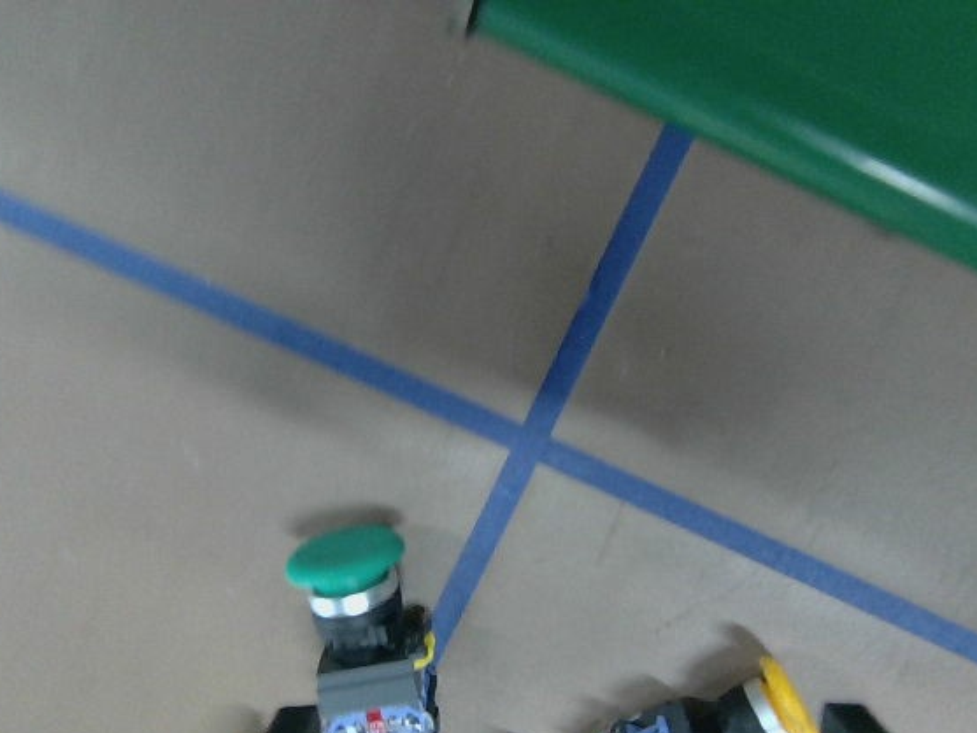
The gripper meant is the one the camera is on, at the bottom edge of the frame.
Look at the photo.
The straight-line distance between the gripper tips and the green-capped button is 0.132 m.
